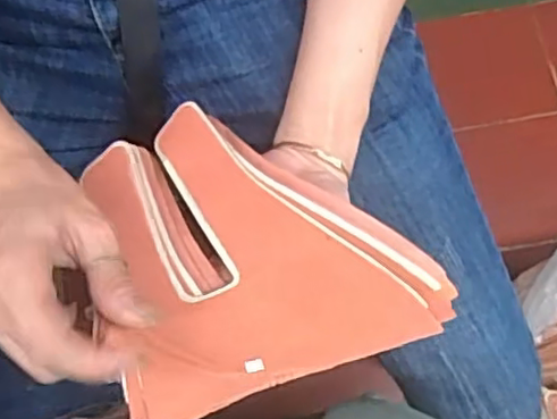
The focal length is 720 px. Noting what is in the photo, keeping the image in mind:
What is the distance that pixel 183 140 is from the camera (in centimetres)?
42.1

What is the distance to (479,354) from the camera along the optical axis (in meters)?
0.511

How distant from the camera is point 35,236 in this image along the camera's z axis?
320 millimetres

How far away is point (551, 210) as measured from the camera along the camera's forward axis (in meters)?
1.086

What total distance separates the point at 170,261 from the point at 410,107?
212mm

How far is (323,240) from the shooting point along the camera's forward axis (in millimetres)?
371

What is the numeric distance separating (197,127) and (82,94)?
11.5 centimetres

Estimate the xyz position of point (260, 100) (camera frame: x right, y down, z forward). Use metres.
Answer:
(-0.012, -0.072, 0.476)

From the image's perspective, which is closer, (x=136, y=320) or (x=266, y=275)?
(x=136, y=320)

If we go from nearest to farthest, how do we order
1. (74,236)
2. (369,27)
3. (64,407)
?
(74,236), (369,27), (64,407)

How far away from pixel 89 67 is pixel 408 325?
27.4 centimetres

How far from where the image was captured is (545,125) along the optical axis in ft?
3.647

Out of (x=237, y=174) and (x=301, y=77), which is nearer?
(x=237, y=174)

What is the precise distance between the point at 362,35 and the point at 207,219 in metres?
0.145

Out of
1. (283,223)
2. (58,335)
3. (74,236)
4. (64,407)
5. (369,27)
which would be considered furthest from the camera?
(64,407)

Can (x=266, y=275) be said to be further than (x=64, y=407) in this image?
No

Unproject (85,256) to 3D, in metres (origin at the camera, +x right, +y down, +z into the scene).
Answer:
(-0.089, 0.021, 0.338)

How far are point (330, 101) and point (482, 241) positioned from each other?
0.173m

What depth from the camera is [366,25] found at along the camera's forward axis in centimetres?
42.6

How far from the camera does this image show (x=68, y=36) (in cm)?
46.4

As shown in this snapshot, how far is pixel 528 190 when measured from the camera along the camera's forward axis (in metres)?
1.111

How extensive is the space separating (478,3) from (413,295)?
943 millimetres

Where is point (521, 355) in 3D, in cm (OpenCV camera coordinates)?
(17.6, 10.6, 52.5)
